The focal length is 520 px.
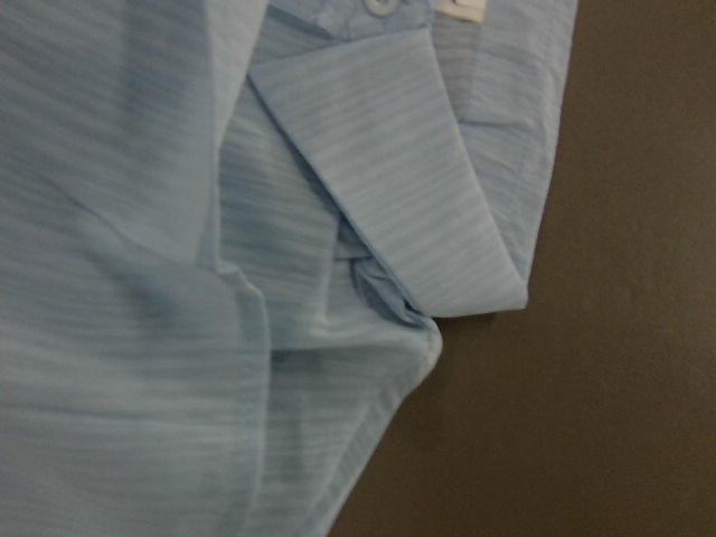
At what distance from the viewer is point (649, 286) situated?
22.1cm

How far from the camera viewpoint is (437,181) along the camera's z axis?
0.18 meters

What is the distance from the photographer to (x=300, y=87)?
0.17 meters

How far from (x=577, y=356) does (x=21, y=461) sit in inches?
7.59

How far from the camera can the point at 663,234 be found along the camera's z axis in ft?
0.73

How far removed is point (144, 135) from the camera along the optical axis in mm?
150

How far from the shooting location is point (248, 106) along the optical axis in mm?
161

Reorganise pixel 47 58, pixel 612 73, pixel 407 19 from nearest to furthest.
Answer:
pixel 47 58
pixel 407 19
pixel 612 73

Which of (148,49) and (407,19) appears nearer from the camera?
(148,49)

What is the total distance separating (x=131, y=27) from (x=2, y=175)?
0.178 ft

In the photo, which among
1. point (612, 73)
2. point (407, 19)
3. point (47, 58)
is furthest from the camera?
point (612, 73)

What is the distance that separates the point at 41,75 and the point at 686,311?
25.9cm

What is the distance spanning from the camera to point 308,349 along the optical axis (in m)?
0.17

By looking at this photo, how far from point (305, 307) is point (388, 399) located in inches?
1.74

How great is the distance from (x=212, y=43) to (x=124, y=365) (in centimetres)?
9.8

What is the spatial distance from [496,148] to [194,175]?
0.11 meters

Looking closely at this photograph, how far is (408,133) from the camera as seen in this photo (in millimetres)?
179

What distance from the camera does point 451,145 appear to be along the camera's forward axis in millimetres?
185

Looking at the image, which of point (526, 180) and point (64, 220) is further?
point (526, 180)

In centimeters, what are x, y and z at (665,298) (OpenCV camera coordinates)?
(13.3, 1.4, 22.5)

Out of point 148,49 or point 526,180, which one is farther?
point 526,180

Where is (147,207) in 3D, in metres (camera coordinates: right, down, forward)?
(-0.062, -0.017, 0.150)

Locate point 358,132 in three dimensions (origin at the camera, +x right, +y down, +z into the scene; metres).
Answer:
(0.000, -0.045, 0.172)
